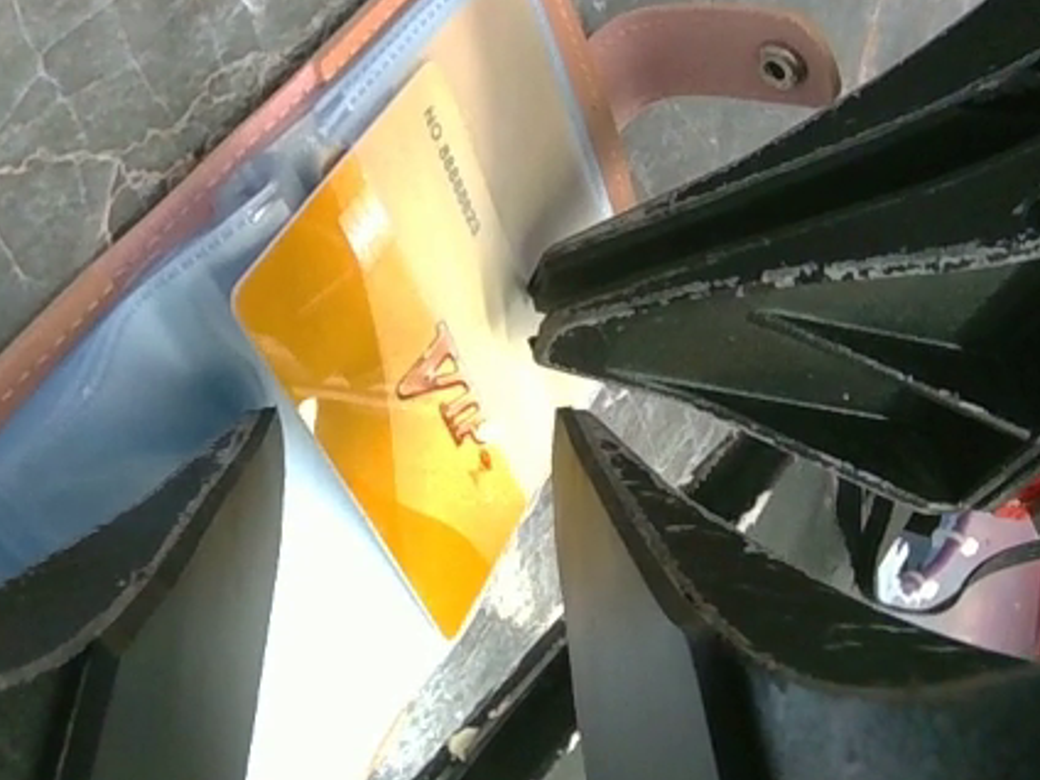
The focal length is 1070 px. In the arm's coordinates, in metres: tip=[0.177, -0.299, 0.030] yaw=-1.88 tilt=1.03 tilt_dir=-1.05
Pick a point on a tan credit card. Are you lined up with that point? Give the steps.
Tan credit card: pixel (378, 302)
Where the gripper would land if it went straight down: (337, 415)
Error right in the image ≈ 0.008 m
Error up in the image ≈ 0.016 m
Image right, in the arm's axes = (cos(yaw), sin(yaw)) = (cos(-1.88), sin(-1.88)) = (-0.304, -0.953)
Image up, in the arm's axes = (-sin(yaw), cos(yaw)) = (0.953, -0.304)
Move = error right × image right + error up × image up = 0.008 × (-0.304, -0.953) + 0.016 × (0.953, -0.304) = (0.013, -0.012) m
Target = tip + move = (0.177, -0.299) + (0.013, -0.012) = (0.190, -0.311) m
Distance to move = √(0.013² + (-0.012)²) = 0.018 m
Lined up (within 0.02 m)? 0.018 < 0.02, so yes
